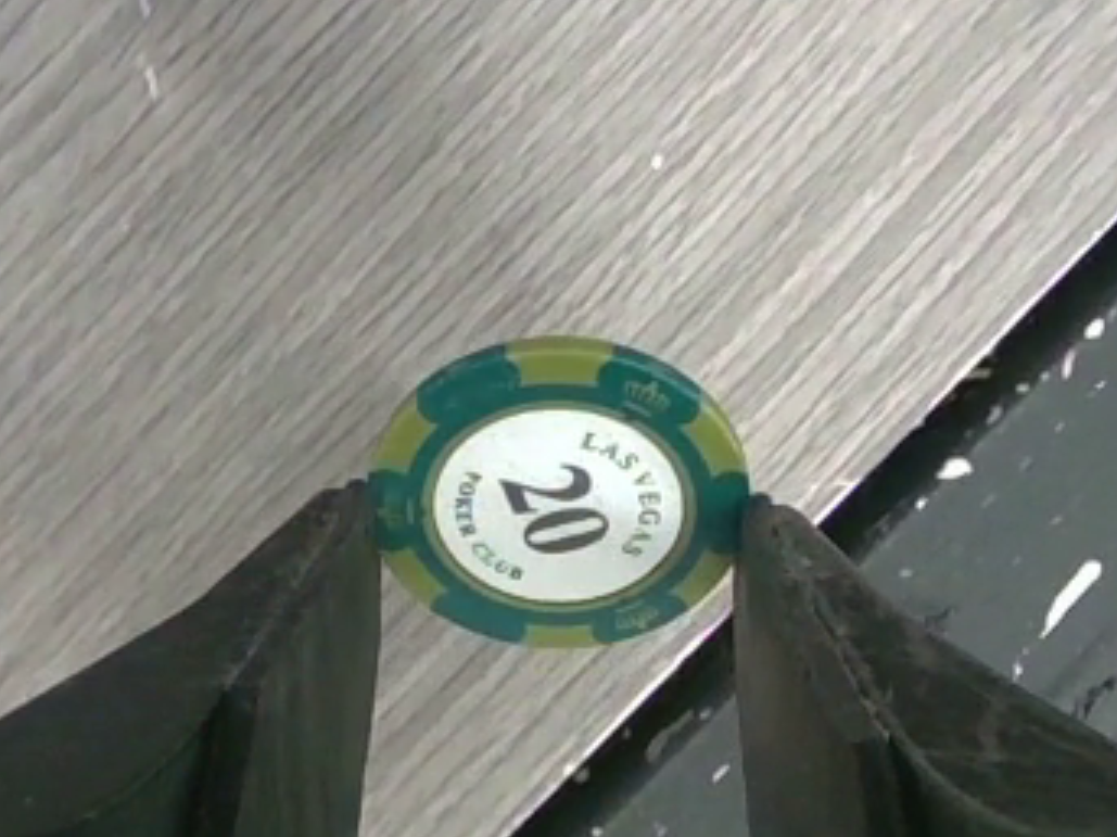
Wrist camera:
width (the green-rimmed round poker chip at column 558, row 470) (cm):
3.8
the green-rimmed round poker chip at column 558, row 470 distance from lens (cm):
14.3
